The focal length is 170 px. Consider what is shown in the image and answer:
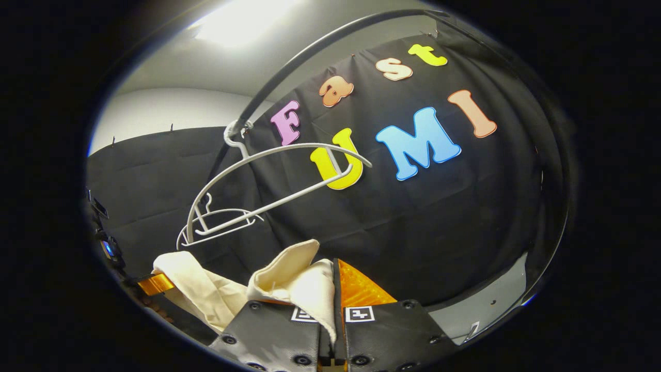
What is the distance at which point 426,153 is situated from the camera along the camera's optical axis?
0.65m

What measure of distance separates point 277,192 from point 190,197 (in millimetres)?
603

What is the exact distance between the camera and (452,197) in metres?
0.60

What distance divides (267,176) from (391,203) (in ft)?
2.67

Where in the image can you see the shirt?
(289,283)

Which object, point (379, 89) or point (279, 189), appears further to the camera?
point (279, 189)

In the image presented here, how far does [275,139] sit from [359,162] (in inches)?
25.60

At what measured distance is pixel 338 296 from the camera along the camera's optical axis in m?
0.09

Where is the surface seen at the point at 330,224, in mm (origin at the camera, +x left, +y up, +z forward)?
(7, -208, 861)

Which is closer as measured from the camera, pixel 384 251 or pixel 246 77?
pixel 384 251

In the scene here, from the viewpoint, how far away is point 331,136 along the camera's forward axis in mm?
867

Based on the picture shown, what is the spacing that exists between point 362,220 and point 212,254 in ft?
2.79

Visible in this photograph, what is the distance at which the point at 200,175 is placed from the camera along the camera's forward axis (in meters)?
0.85

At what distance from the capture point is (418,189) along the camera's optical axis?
0.67 m

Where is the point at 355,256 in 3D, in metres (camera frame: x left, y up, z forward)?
(-0.124, -0.397, 0.809)

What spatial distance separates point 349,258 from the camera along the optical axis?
823 millimetres

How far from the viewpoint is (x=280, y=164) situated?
3.463 ft
